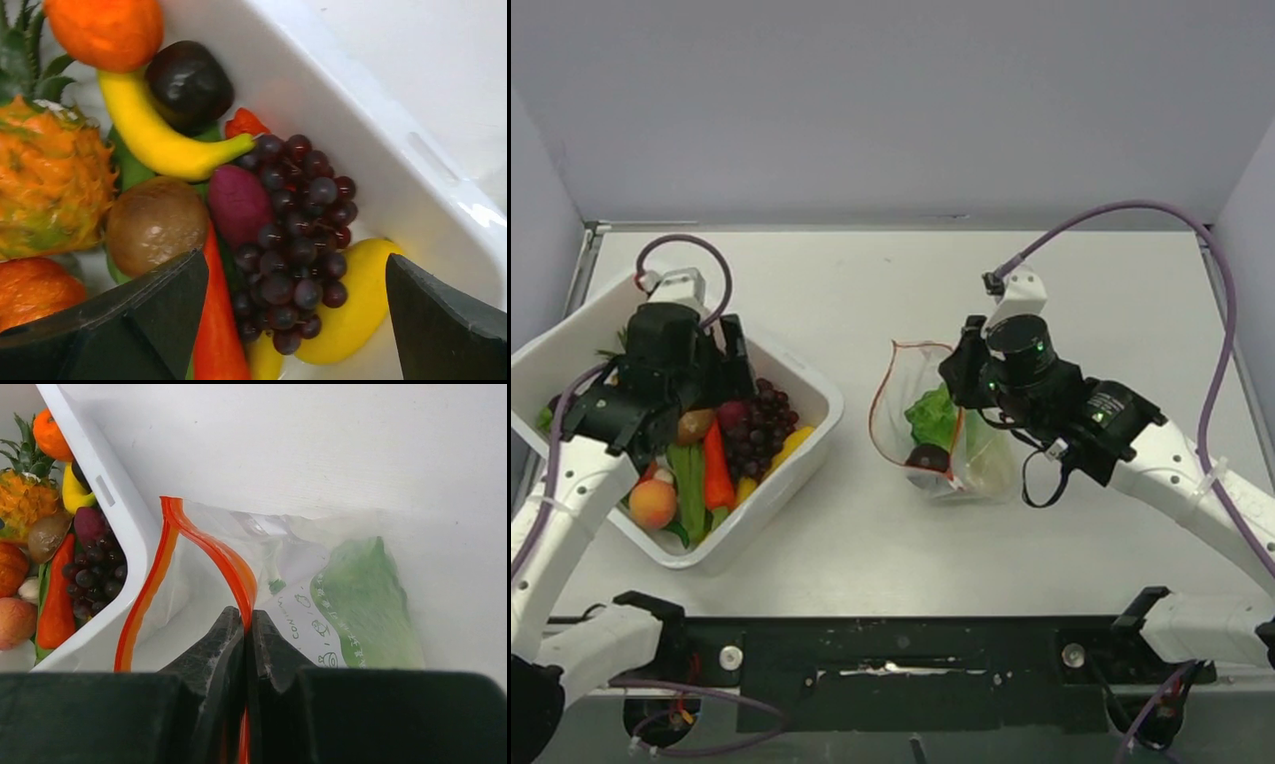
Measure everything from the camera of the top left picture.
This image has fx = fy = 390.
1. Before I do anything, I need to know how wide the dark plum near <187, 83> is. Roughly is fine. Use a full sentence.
Width-wise, the dark plum near <187, 83> comes in at 6 centimetres.
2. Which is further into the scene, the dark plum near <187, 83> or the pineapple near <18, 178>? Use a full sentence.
Of the dark plum near <187, 83> and the pineapple near <18, 178>, the camera is farther from the dark plum.
